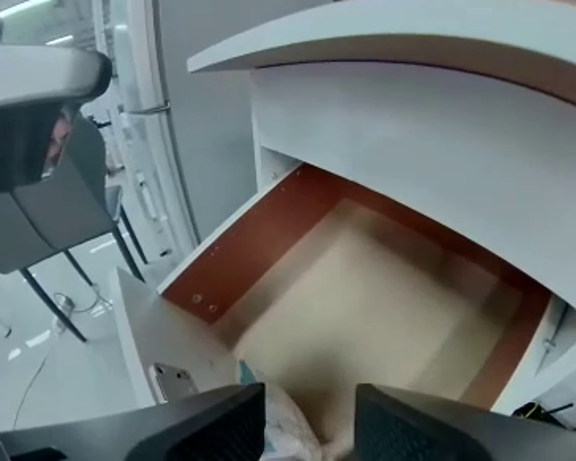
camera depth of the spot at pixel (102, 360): 41.0 inches
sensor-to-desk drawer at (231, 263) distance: 10.6 inches
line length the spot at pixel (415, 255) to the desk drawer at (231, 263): 8.7 inches
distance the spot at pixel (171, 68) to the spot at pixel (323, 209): 17.1 inches
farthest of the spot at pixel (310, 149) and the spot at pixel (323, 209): the spot at pixel (323, 209)
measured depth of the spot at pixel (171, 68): 17.2 inches
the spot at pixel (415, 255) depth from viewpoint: 10.5 inches
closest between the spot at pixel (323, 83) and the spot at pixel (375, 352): the spot at pixel (323, 83)
